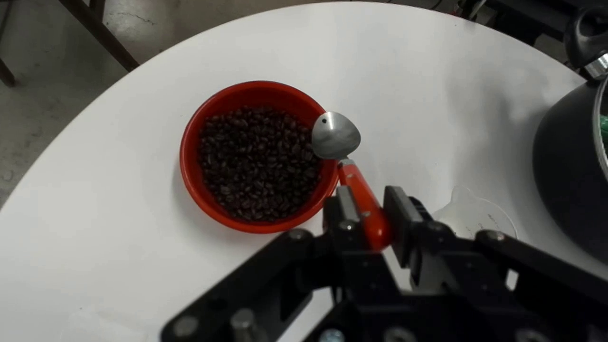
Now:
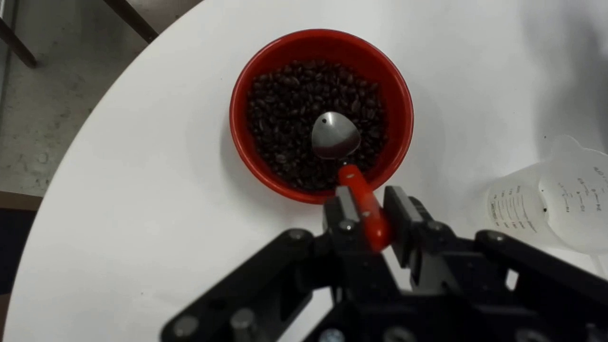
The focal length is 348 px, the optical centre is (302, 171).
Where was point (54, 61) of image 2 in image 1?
[33, 82]
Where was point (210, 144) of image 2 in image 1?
[164, 173]
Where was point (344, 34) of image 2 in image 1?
[289, 87]
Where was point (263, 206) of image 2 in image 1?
[207, 233]
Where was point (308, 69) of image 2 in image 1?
[256, 113]
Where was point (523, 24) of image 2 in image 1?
[447, 89]
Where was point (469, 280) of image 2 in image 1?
on the gripper
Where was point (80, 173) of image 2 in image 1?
[37, 192]
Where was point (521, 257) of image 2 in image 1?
on the gripper
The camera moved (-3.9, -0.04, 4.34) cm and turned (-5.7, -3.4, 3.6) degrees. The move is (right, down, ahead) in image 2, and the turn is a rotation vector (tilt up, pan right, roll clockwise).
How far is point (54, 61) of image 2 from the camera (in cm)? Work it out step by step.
Same point in image 1: (33, 82)
Lens distortion: small
Without the rotation = (33, 82) rotated by (5.7, 3.4, -3.6) degrees = (52, 65)
Disparity in y = 65 - 61 = 4 px, too small to triangulate
Depth by eye ≈ 110.1 cm
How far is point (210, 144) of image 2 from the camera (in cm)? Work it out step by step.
Same point in image 1: (164, 173)
Lens distortion: small
Without the rotation = (164, 173) rotated by (5.7, 3.4, -3.6) degrees = (186, 147)
Disparity in x = 186 - 210 = -24 px
Pixels from centre = 186 - 302 = -116 px
Depth = (focal length × move right - pixels from centre × move ahead) / disparity = (348 × (-3.9) - (-116) × 4.34) / (-24) = (-1357.2 - (-503.44)) / (-24) = -853.76 / (-24) = 35.6 cm
